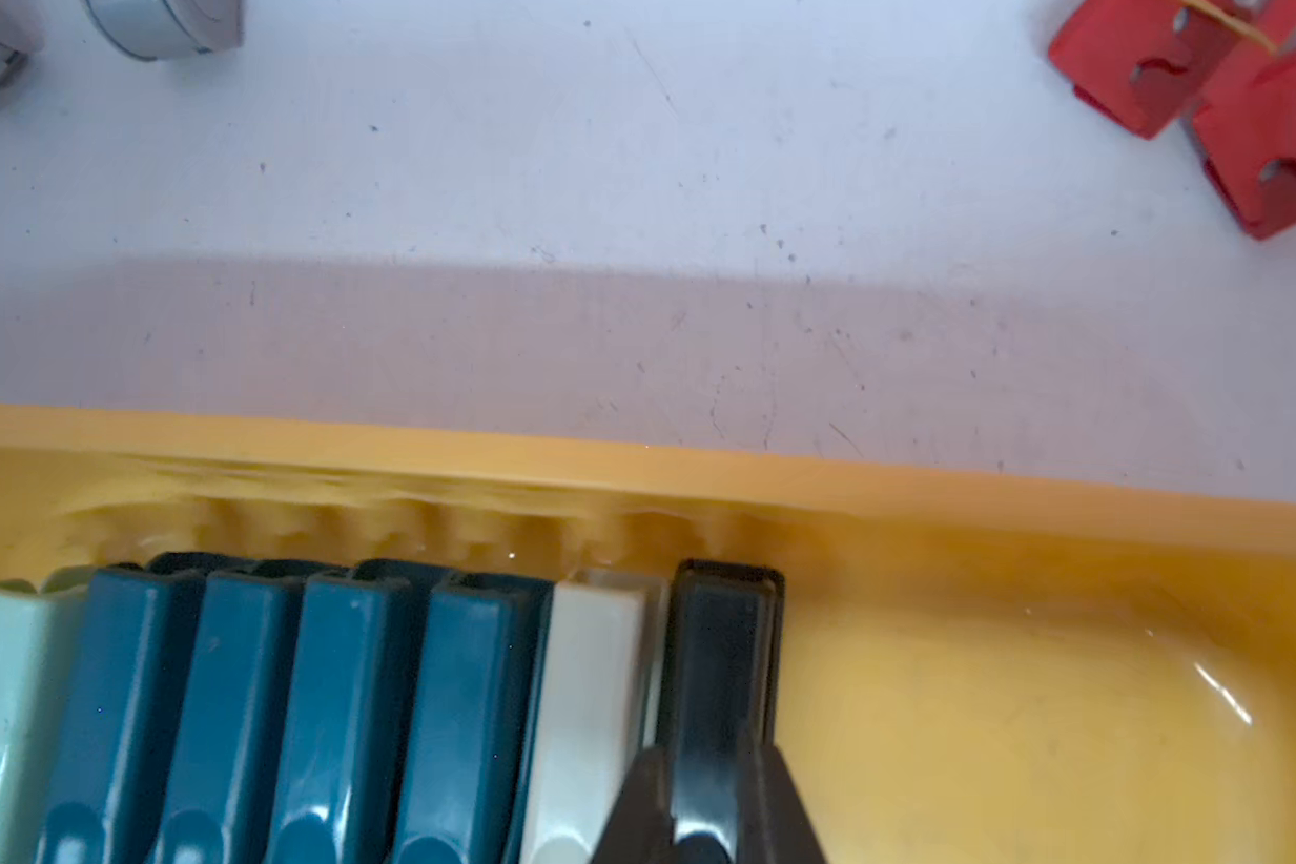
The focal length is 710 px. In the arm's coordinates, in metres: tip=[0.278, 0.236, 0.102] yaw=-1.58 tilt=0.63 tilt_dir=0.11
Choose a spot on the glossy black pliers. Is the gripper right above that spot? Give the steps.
Glossy black pliers: pixel (719, 625)
Spot straight below the gripper: (767, 686)
Offset right in the picture ≈ -0.010 m
Offset up in the picture ≈ 0.011 m
Picture right, in the arm's axes = (cos(yaw), sin(yaw)) = (cos(-1.58), sin(-1.58)) = (-0.009, -1.000)
Picture up, in the arm's axes = (-sin(yaw), cos(yaw)) = (1.000, -0.009)
Move = offset right · picture right + offset up · picture up = -0.010 · (-0.009, -1.000) + 0.011 · (1.000, -0.009) = (0.011, 0.010) m
New position = tip + move = (0.278, 0.236) + (0.011, 0.010) = (0.289, 0.246) m
Distance to move = √(0.011² + 0.010²) = 0.015 m
Lined up (within 0.02 m)? 0.015 < 0.02, so yes
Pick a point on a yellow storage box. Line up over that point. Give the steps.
Yellow storage box: pixel (1267, 542)
Spot straight below the gripper: (767, 686)
Offset right in the picture ≈ 0.081 m
Offset up in the picture ≈ 0.030 m
Picture right, in the arm's axes = (cos(yaw), sin(yaw)) = (cos(-1.58), sin(-1.58)) = (-0.009, -1.000)
Picture up, in the arm's axes = (-sin(yaw), cos(yaw)) = (1.000, -0.009)
Move = offset right · picture right + offset up · picture up = 0.081 · (-0.009, -1.000) + 0.030 · (1.000, -0.009) = (0.029, -0.081) m
New position = tip + move = (0.278, 0.236) + (0.029, -0.081) = (0.307, 0.155) m
Distance to move = √(0.029² + (-0.081)²) = 0.086 m
Lined up before moving (within 0.02 m)? 0.086 ≥ 0.02, so no
